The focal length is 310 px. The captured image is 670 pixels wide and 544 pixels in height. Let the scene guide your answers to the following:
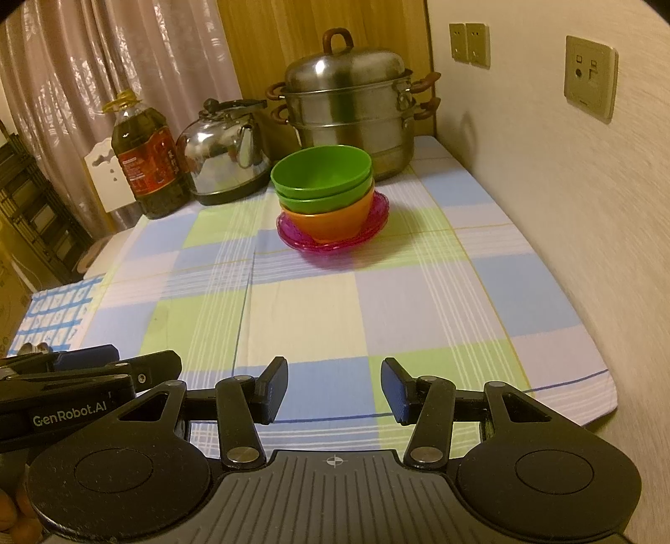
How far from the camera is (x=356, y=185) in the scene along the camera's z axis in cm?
41.2

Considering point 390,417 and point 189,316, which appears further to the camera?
point 189,316

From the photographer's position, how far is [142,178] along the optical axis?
0.643 meters

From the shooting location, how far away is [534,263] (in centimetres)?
41.5

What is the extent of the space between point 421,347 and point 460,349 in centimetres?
4.8

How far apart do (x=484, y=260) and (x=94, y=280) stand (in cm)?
148.4

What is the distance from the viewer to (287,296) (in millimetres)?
460

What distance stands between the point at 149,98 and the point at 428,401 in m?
1.964

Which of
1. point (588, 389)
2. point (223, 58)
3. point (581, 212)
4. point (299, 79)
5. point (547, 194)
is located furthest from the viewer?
point (223, 58)

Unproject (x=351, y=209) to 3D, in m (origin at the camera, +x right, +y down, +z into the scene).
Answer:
(0.024, -0.112, 0.432)

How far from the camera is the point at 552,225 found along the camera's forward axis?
38.3cm

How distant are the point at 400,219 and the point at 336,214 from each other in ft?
0.541

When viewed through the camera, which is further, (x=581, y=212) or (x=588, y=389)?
(x=581, y=212)

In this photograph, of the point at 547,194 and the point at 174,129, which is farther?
the point at 174,129

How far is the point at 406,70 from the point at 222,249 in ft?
1.761

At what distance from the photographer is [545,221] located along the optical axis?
0.398 meters

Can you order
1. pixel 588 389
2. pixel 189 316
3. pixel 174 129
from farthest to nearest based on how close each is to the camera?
pixel 174 129 → pixel 189 316 → pixel 588 389

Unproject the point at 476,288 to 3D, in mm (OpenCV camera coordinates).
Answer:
(199, -2, 406)

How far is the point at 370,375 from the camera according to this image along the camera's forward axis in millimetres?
347

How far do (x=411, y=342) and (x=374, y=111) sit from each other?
432 mm

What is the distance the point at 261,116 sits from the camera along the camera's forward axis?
718mm

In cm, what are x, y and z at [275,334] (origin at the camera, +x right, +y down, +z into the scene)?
(-7.9, 6.1, 41.4)

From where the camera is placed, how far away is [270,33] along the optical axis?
22.69 inches
